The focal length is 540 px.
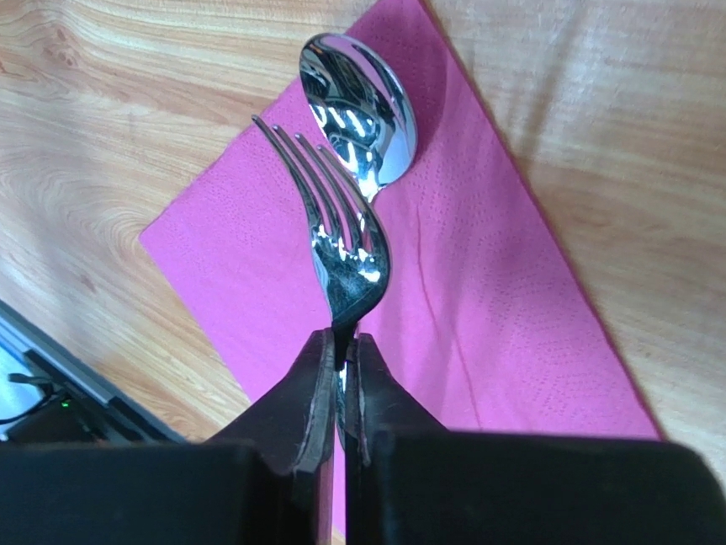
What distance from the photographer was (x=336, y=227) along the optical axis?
0.122 meters

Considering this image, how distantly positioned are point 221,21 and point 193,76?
28 mm

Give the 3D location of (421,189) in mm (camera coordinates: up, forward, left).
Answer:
(24, 159, -17)

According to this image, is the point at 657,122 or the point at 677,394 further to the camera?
the point at 677,394

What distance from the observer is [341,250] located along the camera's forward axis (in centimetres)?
12.5

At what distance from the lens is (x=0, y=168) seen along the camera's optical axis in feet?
1.163

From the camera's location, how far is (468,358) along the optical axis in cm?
17.9

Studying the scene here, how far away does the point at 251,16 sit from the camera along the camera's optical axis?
0.165 metres

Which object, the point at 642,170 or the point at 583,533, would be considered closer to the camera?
the point at 583,533

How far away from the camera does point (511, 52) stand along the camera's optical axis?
12.5 cm

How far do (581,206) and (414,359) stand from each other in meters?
0.085

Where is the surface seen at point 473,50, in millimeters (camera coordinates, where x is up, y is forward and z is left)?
(52, 130, -26)

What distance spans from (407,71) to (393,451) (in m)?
0.125

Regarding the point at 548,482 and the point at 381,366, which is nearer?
the point at 548,482

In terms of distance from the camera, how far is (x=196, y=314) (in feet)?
0.922

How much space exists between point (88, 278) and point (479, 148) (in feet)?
0.999

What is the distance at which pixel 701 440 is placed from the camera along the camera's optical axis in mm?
145

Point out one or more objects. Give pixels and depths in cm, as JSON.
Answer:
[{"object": "paper napkin", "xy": [490, 295], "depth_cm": 16.1}, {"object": "fork", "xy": [345, 226], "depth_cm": 12.0}, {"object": "spoon", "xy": [360, 99], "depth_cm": 13.6}]
